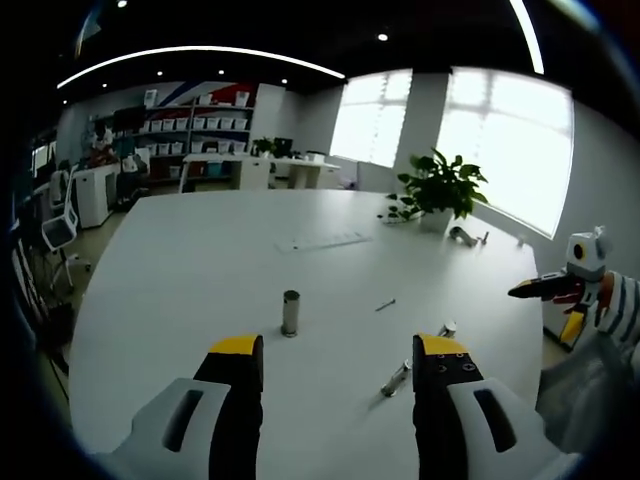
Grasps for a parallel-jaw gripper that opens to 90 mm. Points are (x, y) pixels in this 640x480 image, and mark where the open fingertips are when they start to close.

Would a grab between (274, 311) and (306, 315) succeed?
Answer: Yes

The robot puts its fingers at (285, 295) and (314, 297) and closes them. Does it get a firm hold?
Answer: No

